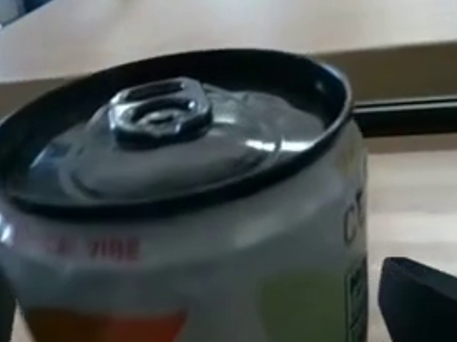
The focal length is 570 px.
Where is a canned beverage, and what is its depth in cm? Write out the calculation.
Position in the image: (176, 172)
Opposite edges: (4, 271), (365, 271)
Span in pixels = 365 - 4 = 361 px
True span ≈ 5.7 cm
Distance = focal length * true span / span in pixels = 570 * 5.7 / 361 = 9.0 cm
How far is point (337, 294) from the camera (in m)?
0.085
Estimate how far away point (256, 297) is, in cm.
7.7
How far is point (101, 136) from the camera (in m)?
0.098
